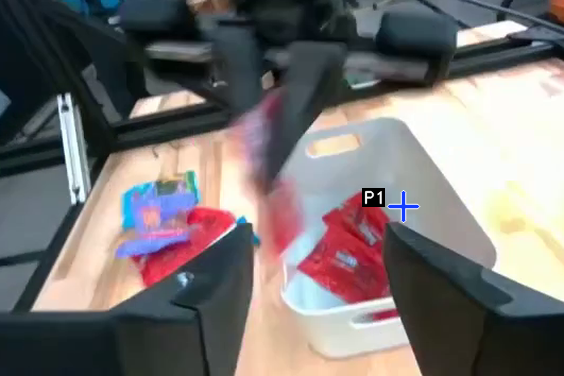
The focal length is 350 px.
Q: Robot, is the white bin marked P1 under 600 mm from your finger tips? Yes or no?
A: Yes
